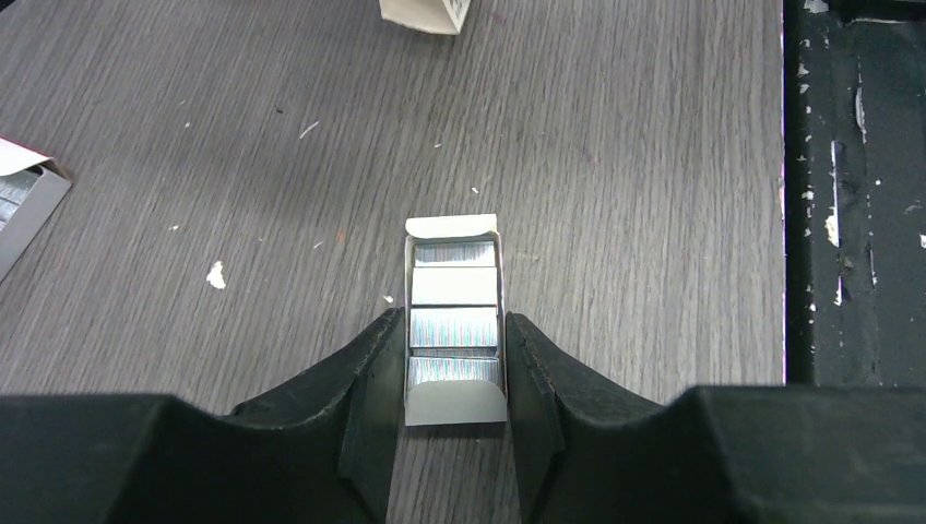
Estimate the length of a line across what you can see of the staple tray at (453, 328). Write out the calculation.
True span ≈ 6.2 cm
Edges: (449, 216), (456, 422)
Apparent span = sqrt((456 - 449)^2 + (422 - 216)^2) = 206 px
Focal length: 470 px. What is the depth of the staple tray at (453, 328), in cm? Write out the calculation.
Depth = focal length * true span / apparent span = 470 * 6.2 / 206 = 14.1 cm
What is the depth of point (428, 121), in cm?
18.1
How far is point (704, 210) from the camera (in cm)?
16.2
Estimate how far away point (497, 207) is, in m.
0.17
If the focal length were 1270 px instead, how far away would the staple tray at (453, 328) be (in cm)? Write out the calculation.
Depth = focal length * true span / apparent span = 1270 * 6.2 / 206 = 38.2 cm
